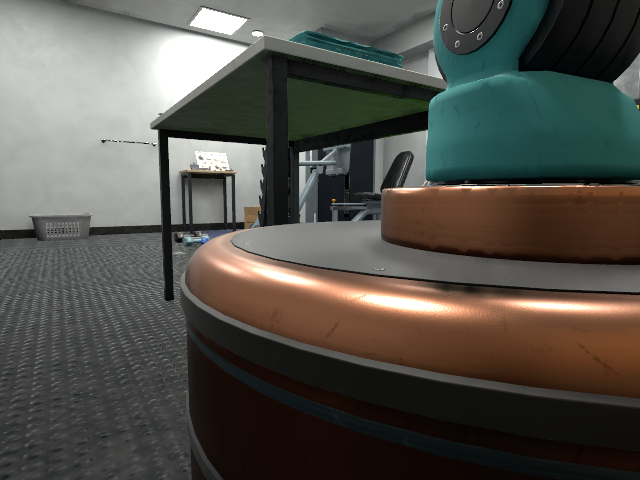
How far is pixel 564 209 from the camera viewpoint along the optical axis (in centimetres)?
24.5

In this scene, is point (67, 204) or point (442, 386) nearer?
point (442, 386)

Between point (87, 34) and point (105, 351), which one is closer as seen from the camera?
point (105, 351)

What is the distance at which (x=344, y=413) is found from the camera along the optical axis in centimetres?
18.3

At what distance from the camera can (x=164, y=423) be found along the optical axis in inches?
33.29

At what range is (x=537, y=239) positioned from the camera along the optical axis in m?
0.252

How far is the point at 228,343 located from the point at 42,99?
5383 millimetres

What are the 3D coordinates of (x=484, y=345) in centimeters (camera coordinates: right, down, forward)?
(6.5, 4.2, 15.7)

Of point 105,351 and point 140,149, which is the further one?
point 140,149

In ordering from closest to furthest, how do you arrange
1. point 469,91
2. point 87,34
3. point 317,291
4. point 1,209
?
point 317,291
point 469,91
point 1,209
point 87,34

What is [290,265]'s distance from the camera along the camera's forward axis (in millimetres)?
245

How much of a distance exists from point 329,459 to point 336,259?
115 millimetres

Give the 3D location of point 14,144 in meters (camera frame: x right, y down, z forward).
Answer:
(-3.297, -1.031, 4.295)

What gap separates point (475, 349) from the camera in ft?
0.518

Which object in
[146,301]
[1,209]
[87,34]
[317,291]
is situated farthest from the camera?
[87,34]

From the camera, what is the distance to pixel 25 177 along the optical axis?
4.374 meters

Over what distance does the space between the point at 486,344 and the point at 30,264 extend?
333.8cm

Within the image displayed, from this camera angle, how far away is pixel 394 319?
17.5 centimetres

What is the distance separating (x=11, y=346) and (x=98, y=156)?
159.97 inches

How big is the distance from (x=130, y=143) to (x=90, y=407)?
466.7 cm

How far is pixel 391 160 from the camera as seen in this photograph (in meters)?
5.687

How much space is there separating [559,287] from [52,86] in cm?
552.8

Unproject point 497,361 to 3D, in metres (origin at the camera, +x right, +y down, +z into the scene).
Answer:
(0.069, 0.047, 0.154)
